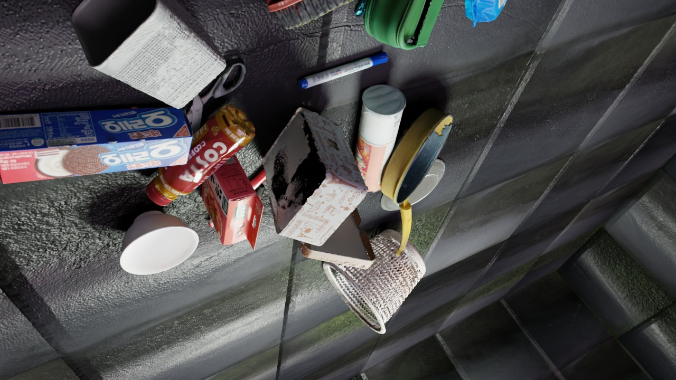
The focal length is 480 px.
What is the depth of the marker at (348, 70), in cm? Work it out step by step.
Opposite edges: (299, 84), (387, 55)
Real size across the line of sight ≈ 13.8 cm
Size in pixels = √((387 - 299)² + (84 - 55)²) = 93 px
Distance from the camera = focal length · real size / size in pixels = 480 · 13.8 / 93 = 71.2 cm
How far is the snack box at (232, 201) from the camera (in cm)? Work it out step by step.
Opposite edges: (212, 173), (255, 248)
Real size across the line of sight ≈ 13.0 cm
Size in pixels = √((255 - 212)² + (248 - 173)²) = 86 px
Distance from the camera = focal length · real size / size in pixels = 480 · 13.0 / 86 = 72.6 cm
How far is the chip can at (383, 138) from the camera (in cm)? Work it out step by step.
Opposite edges: (396, 88), (367, 191)
Real size across the line of sight ≈ 19.0 cm
Size in pixels = √((396 - 367)² + (191 - 88)²) = 107 px
Distance from the camera = focal length · real size / size in pixels = 480 · 19.0 / 107 = 85.2 cm
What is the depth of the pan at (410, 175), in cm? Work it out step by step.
Opposite edges: (449, 114), (395, 254)
Real size across the line of sight ≈ 30.3 cm
Size in pixels = √((449 - 395)² + (254 - 114)²) = 150 px
Distance from the camera = focal length · real size / size in pixels = 480 · 30.3 / 150 = 97.0 cm
